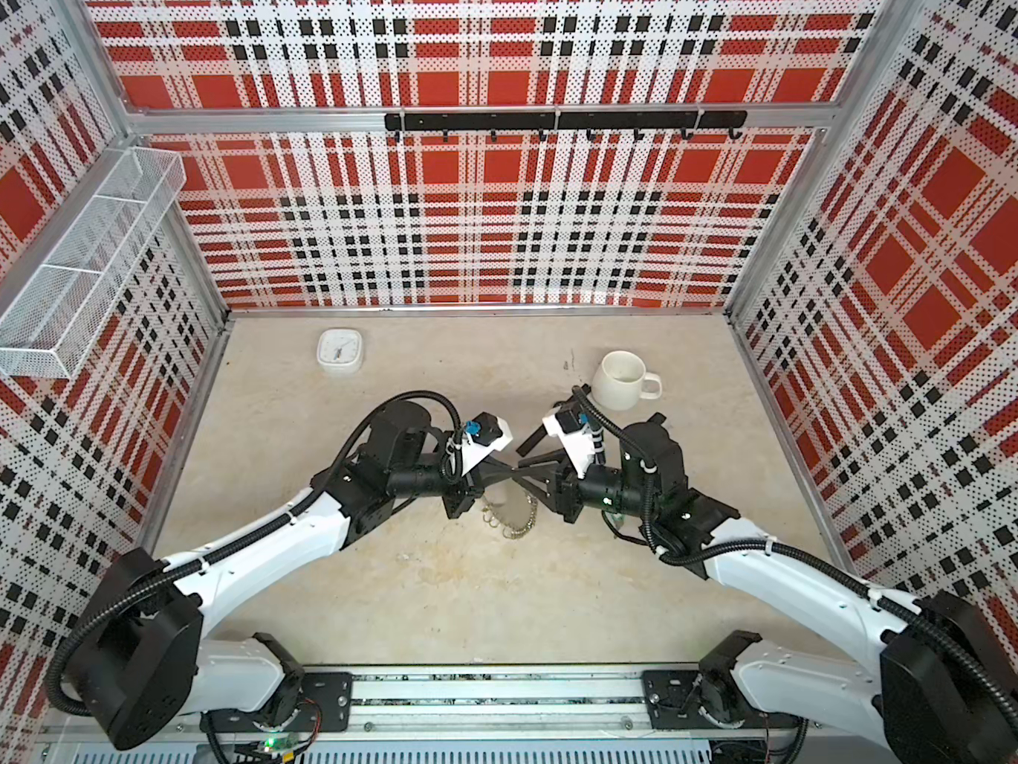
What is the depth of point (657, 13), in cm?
81.6
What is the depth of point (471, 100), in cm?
91.9
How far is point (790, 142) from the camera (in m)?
0.976
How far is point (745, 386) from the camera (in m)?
1.110
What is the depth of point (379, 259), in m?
1.208
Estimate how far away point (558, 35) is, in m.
0.840
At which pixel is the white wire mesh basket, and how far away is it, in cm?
(41, 335), 69.0 cm
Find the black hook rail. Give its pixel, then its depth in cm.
(544, 123), 92.2 cm
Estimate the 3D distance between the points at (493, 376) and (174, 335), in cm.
65.5
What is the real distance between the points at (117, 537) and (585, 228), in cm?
104.4
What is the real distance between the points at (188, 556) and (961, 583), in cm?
94.3
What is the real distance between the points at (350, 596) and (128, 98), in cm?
88.8
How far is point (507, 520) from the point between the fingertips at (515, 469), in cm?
16.8
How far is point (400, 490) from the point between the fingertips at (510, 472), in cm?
17.4
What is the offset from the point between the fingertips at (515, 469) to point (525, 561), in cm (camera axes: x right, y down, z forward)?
2.8, 16.8, 10.2
